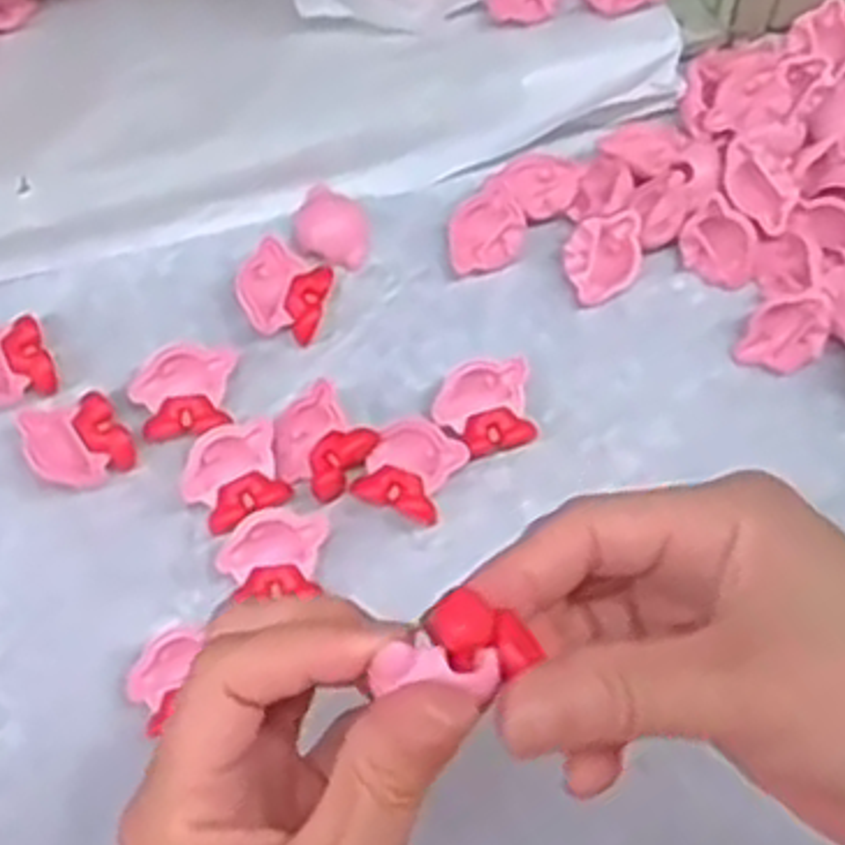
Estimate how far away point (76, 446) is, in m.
0.474
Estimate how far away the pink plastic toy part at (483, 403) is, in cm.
49.0
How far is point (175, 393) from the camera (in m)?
0.481
